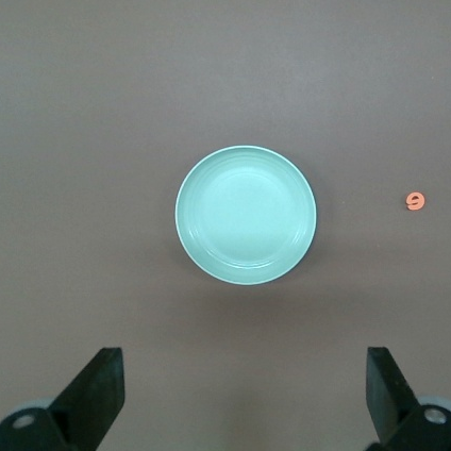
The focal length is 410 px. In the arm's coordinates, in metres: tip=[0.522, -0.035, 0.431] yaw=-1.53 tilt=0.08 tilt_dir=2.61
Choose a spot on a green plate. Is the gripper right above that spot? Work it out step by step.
Green plate: at (246, 206)
Where the gripper would land: (277, 197)
Error right in the image ≈ -0.046 m
Error up in the image ≈ -0.012 m
Image right, in the arm's axes = (cos(yaw), sin(yaw)) = (cos(-1.53), sin(-1.53)) = (0.041, -0.999)
Image up, in the arm's axes = (-sin(yaw), cos(yaw)) = (0.999, 0.041)
Move = error right × image right + error up × image up = -0.046 × (0.041, -0.999) + (-0.012) × (0.999, 0.041) = (-0.014, 0.045) m
Target = tip + move = (0.522, -0.035) + (-0.014, 0.045) = (0.508, 0.010) m
Distance to move = √((-0.014)² + 0.045²) = 0.047 m
Lined up (within 0.02 m)? 0.047 ≥ 0.02, so no
